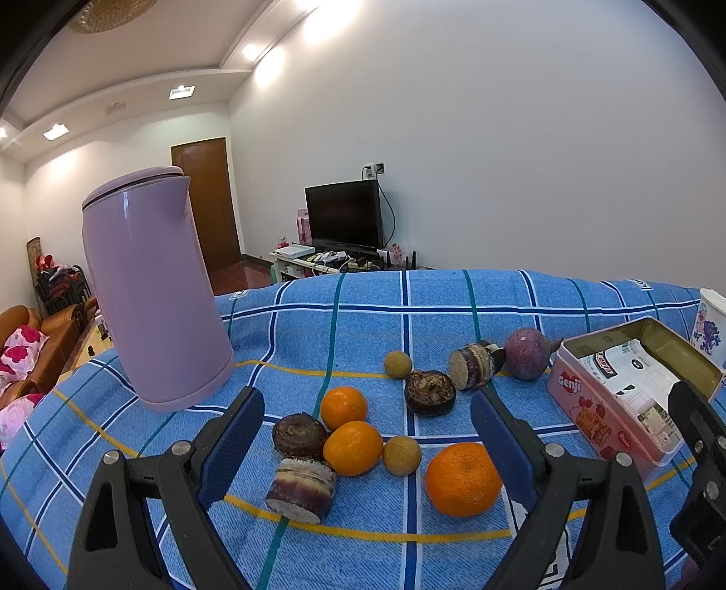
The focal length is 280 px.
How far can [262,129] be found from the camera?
8.382 feet

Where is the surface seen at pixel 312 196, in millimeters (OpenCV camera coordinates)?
(-416, -905, 2014)

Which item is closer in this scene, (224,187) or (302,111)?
(302,111)

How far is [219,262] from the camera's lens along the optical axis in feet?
12.76

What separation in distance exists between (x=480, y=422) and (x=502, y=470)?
0.97 inches

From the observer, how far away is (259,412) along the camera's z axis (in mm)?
105

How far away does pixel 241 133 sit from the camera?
3001mm

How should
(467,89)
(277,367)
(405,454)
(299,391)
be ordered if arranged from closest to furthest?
(405,454)
(299,391)
(277,367)
(467,89)

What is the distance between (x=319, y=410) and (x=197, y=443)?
138mm

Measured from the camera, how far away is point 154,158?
8.848 ft

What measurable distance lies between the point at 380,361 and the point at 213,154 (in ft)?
14.90

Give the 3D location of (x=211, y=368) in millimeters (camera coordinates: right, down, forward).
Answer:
(-157, 56, 250)

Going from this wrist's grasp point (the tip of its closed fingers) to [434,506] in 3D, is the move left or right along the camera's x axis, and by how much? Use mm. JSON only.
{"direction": "right", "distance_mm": 42}

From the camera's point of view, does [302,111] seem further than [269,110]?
No

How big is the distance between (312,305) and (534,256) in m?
1.21

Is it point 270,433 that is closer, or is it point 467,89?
point 270,433

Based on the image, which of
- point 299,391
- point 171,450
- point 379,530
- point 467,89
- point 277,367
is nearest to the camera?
point 171,450

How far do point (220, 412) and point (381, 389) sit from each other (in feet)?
0.49

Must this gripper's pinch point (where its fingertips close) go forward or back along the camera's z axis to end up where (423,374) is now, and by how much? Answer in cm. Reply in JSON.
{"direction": "forward", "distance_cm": 9.4}

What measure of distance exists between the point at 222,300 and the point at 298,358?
0.18 meters

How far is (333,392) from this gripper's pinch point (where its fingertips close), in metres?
0.08

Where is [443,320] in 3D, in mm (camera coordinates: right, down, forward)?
(83, 8, 292)

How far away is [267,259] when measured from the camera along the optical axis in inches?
138.08

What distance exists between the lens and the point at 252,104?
2580 mm

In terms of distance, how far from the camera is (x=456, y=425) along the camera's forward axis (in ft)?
0.65

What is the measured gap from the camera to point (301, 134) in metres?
2.08

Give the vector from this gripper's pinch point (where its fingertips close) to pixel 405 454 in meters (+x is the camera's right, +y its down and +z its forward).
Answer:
(0.025, 0.054, 0.028)
